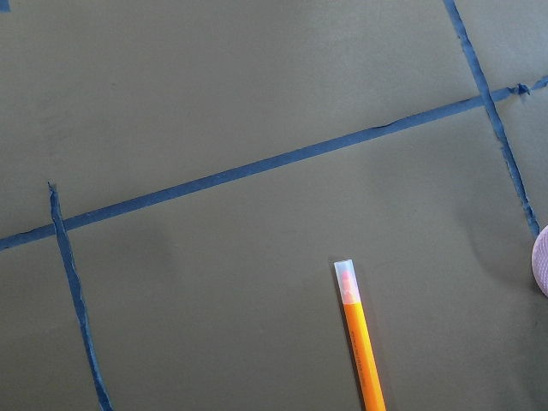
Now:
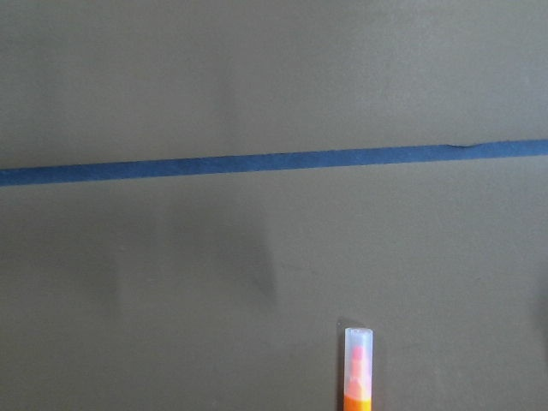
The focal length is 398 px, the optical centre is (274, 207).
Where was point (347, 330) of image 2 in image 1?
[335, 263]
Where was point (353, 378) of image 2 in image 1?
[346, 291]
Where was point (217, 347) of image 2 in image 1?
[253, 294]
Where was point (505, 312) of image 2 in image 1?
[438, 228]
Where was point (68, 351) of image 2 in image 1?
[158, 319]
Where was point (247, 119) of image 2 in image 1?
[237, 142]
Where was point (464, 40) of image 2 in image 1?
[368, 55]
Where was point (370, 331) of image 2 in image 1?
[350, 260]
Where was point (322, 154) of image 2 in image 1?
[292, 153]
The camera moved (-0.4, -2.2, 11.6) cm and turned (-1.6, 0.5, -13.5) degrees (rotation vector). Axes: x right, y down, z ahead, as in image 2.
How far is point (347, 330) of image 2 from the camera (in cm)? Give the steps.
Same point in image 1: (335, 263)
Lens distortion: small
Corrected for the turn = (335, 263) rotated by (1.6, -0.5, 13.5) degrees = (318, 264)
Parallax in y = 264 - 330 = -66 px
Pixels from centre = 264 - 207 = 57 px
Depth = (focal length * move down - pixels from centre * move ahead) / parallax = (398 * (-2.2) - 57 * 11.6) / (-66) = (-875.6 - 661.2) / (-66) = -1536.8 / (-66) = 23.3 cm
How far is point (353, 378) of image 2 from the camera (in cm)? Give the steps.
Same point in image 1: (346, 291)
Lens distortion: small
Corrected for the turn = (346, 291) rotated by (1.6, -0.5, 13.5) degrees = (322, 293)
Parallax in y = 293 - 378 = -85 px
Pixels from centre = 293 - 207 = 86 px
Depth = (focal length * move down - pixels from centre * move ahead) / parallax = (398 * (-2.2) - 86 * 11.6) / (-85) = (-875.6 - 997.6) / (-85) = -1873.2 / (-85) = 22.0 cm
